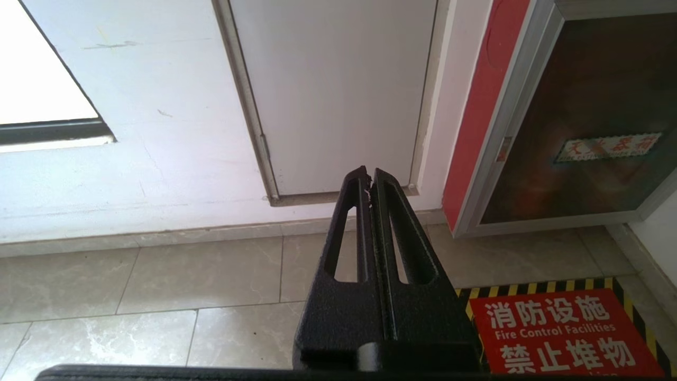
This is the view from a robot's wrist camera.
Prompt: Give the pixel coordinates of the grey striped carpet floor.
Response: Not visible

Prompt: Give me the direct distance from the tiled floor at (158, 275) to the spot at (54, 274).
Response: 1.5 feet

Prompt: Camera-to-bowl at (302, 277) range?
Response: No bowl in view

